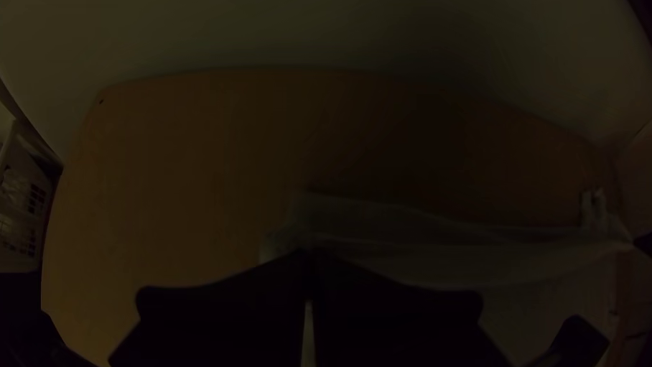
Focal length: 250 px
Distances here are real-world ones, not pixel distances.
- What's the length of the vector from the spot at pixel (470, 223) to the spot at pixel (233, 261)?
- ~0.185 m
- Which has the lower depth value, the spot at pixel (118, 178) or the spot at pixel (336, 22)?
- the spot at pixel (118, 178)
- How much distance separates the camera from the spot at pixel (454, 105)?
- ~0.261 m
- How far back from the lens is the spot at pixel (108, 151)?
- ~0.193 m
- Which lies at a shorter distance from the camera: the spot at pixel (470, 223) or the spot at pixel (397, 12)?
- the spot at pixel (470, 223)
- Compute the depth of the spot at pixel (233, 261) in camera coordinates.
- ~0.168 m
